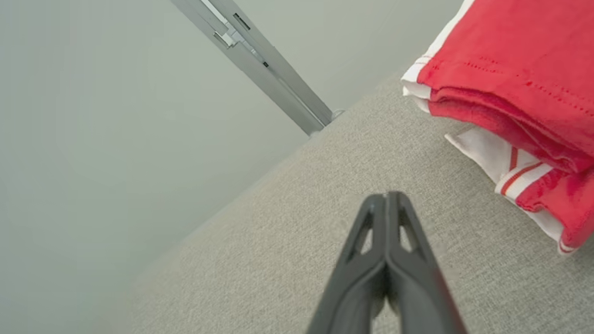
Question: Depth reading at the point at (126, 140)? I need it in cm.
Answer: The point at (126, 140) sits about 80.8 cm away.

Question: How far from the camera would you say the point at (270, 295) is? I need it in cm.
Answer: It's roughly 29.1 cm from the lens.

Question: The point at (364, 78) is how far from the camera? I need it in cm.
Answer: Looks like 77.1 cm.

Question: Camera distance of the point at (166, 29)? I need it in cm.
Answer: The point at (166, 29) sits about 71.1 cm away.

